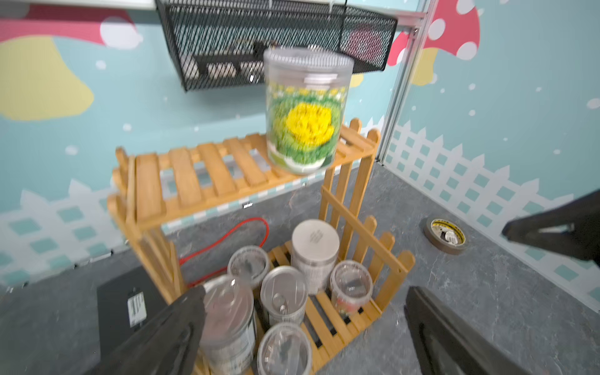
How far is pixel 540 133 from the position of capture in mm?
483

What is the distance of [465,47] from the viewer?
55.9 centimetres

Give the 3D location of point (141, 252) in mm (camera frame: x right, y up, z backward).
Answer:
(-137, -56, -178)

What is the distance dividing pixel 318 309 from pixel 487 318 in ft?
1.07

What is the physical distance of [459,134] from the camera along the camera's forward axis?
62.2 centimetres

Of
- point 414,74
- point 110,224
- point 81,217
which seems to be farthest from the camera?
point 414,74

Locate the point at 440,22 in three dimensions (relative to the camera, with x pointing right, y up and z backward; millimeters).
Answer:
(391, 422, -594)

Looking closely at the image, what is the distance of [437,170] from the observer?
703 millimetres

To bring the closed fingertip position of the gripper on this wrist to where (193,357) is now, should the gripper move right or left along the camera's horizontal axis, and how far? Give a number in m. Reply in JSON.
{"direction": "left", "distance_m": 0.048}

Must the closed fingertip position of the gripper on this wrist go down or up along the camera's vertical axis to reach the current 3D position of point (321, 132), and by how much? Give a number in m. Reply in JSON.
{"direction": "up", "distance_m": 0.094}

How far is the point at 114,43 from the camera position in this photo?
1.056 feet

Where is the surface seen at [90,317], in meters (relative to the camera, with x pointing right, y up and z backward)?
(-0.354, -0.213, -0.349)

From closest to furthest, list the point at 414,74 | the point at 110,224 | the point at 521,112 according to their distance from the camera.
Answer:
1. the point at 110,224
2. the point at 521,112
3. the point at 414,74

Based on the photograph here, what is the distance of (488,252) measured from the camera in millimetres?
520

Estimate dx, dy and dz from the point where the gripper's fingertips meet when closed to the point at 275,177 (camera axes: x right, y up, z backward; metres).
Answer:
(-0.029, 0.055, -0.129)

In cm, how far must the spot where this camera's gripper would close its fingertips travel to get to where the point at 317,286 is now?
30.3

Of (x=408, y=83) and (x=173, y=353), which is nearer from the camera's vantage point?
(x=173, y=353)

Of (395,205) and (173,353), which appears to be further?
(395,205)

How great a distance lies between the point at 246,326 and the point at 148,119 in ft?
1.25

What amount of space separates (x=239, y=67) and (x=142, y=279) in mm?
384

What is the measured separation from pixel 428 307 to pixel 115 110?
0.49m

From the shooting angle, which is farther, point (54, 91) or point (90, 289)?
point (90, 289)

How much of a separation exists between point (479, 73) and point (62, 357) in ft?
3.26

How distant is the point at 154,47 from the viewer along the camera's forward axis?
0.35 meters

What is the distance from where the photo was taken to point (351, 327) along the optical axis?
0.35m

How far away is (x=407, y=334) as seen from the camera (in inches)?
14.47

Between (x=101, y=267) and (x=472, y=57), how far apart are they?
97.7 centimetres
